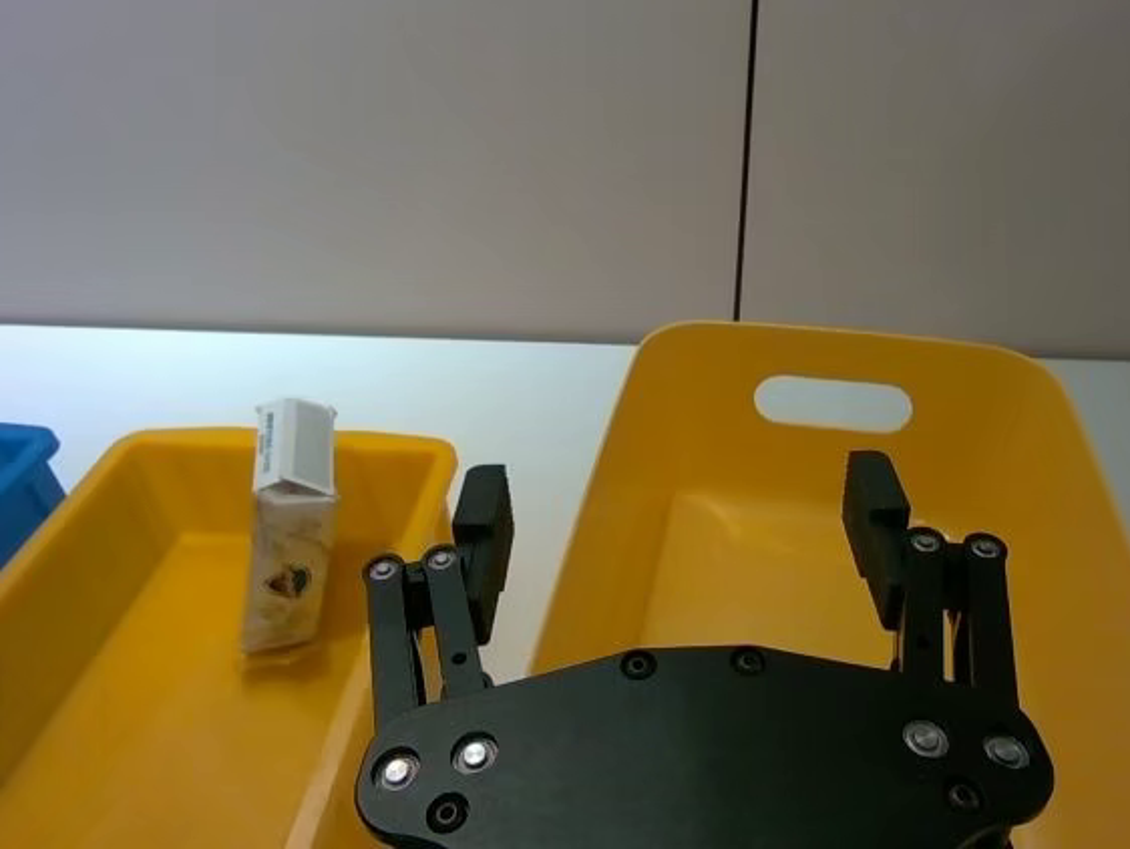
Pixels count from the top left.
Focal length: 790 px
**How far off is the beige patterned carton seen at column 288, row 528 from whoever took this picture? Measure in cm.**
33.3 centimeters.

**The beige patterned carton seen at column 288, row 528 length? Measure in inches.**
4.7 inches.

